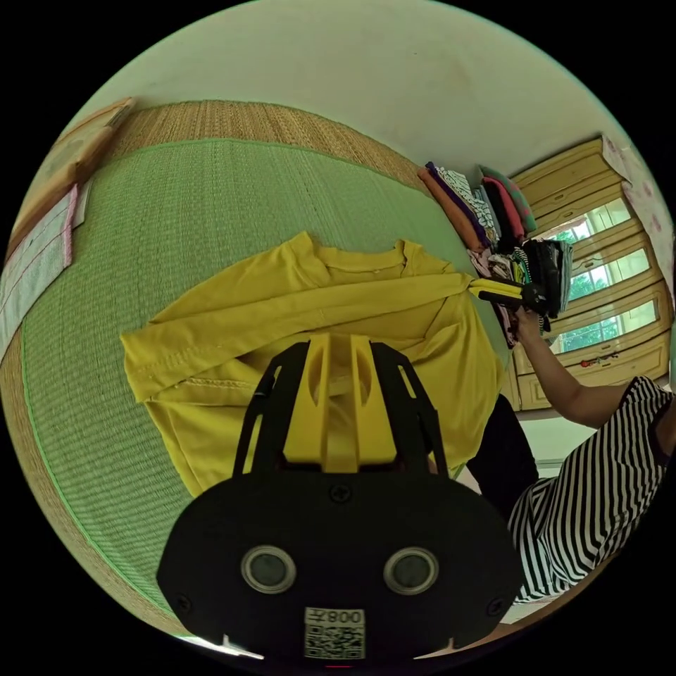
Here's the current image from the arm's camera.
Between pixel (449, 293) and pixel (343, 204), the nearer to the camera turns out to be pixel (343, 204).
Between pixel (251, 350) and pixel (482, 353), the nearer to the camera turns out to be pixel (251, 350).
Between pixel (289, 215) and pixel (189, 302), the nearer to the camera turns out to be pixel (189, 302).
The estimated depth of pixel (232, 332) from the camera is 19.0 cm.
